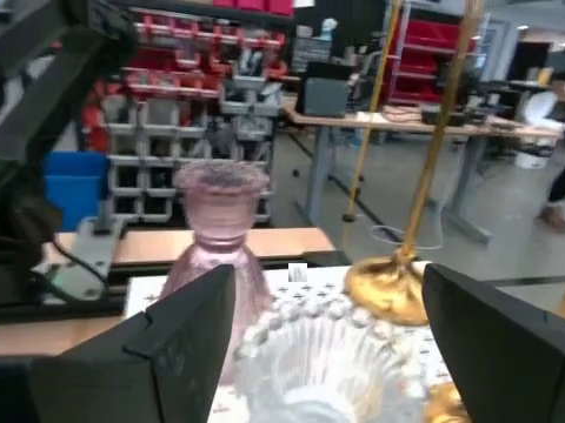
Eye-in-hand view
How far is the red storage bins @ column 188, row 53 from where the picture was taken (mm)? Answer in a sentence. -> The estimated depth of the red storage bins @ column 188, row 53 from the camera is 1874 millimeters.
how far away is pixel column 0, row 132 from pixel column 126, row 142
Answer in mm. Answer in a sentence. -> A straight line from pixel column 126, row 142 to pixel column 0, row 132 would be 1713 millimeters long.
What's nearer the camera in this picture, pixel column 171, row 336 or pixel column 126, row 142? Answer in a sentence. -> From the camera's viewpoint, the closer of pixel column 171, row 336 and pixel column 126, row 142 is pixel column 171, row 336.
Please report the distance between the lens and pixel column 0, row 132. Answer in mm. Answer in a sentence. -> Seen from the camera, pixel column 0, row 132 lies at a depth of 339 millimeters.
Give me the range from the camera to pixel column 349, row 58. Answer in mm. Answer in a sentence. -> The image puts pixel column 349, row 58 at a depth of 4478 millimeters.
